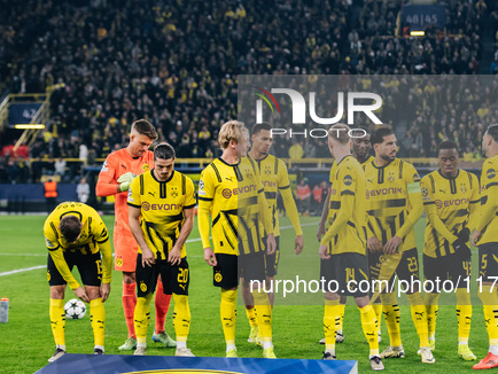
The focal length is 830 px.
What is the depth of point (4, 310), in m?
9.938
